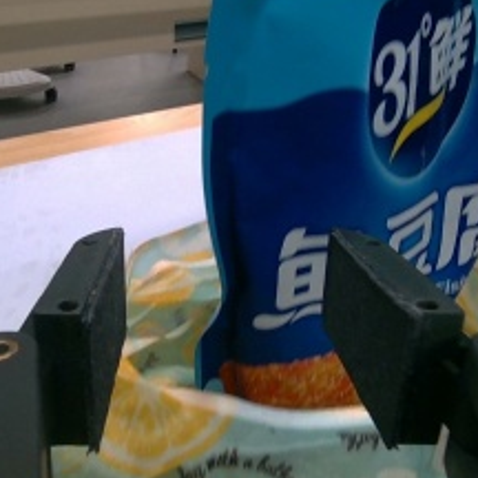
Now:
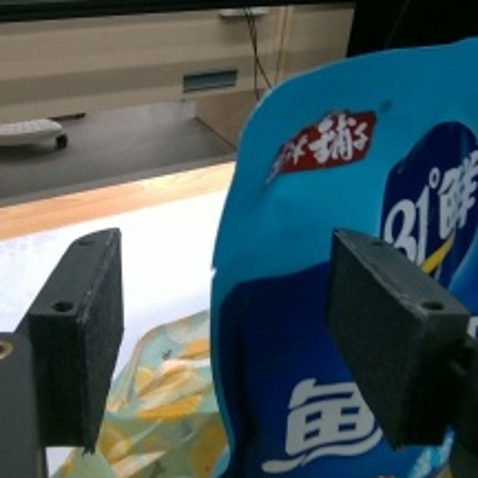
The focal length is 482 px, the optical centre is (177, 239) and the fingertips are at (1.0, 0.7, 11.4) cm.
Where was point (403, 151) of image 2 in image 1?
out of view
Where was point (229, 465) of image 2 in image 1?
[219, 317]
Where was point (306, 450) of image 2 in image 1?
[296, 306]
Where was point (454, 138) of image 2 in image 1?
out of view
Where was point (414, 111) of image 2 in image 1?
out of view
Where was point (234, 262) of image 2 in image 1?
[226, 83]
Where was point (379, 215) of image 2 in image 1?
[370, 52]
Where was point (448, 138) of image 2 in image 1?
out of view
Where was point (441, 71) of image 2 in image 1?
out of view
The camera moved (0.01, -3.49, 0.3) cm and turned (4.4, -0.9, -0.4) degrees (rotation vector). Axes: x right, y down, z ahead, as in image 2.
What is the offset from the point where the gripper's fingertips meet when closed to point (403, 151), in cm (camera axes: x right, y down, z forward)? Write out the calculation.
In image 1: out of view, so can't triangulate
Estimated depth ≈ 13.6 cm
Right of the camera = (x - centre x) × depth / focal length = (403 - 177) × 13.6 / 482 = 6.4 cm
Down from the camera = (y - centre y) × depth / focal length = (151 - 239) × 13.6 / 482 = -2.5 cm
From the fingertips = (right, down, depth) - fingertips = (6.4, -2.5, 13.6) - (1.0, 0.7, 11.4) = (5.4, -3.2, 2.2) cm
Between the fingers? no
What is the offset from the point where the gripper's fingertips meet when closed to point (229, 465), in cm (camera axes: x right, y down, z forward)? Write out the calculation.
In image 1: (219, 317)
Lens distortion: small
Corrected for the turn = (219, 317) rotated by (-4.4, 0.9, 0.4) degrees = (227, 356)
Shift in y = 356 - 465 = -109 px
Pixels from centre = 356 - 239 = 117 px
Depth = (focal length × move down - pixels from centre × move ahead) / shift = (482 × (-3.49) - 117 × 0.3) / (-109) = (-1682.18 - 35.1) / (-109) = -1717.28 / (-109) = 15.8 cm
Right of the camera = (x - centre x) × depth / focal length = (229 - 177) × 15.8 / 482 = 1.7 cm
Down from the camera = (y - centre y) × depth / focal length = (465 - 239) × 15.8 / 482 = 7.4 cm
From the fingertips = (right, down, depth) - fingertips = (1.7, 7.4, 15.8) - (1.0, 0.7, 11.4) = (0.7, 6.7, 4.4) cm
Between the fingers? no
